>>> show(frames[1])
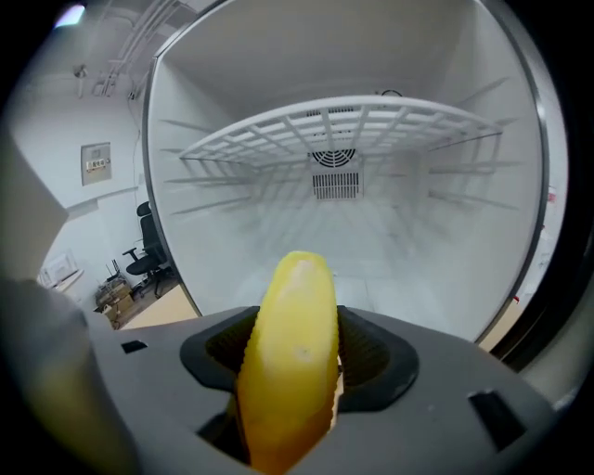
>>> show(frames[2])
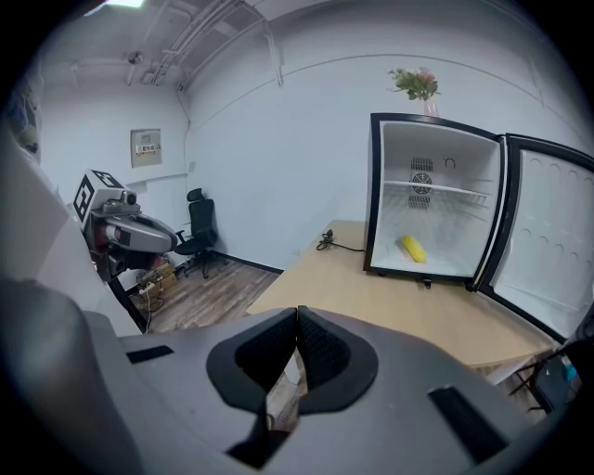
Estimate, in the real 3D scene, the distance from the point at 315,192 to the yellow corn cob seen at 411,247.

871 millimeters

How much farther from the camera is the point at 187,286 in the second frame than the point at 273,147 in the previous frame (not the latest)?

1309 millimeters

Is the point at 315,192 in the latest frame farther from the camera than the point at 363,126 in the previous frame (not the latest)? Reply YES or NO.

YES

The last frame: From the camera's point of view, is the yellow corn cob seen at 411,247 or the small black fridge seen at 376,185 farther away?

The yellow corn cob

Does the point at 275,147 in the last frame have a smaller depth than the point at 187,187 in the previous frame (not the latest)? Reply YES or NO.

NO

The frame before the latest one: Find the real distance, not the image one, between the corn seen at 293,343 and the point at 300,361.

12 millimeters

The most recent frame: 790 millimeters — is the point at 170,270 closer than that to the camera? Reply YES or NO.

NO

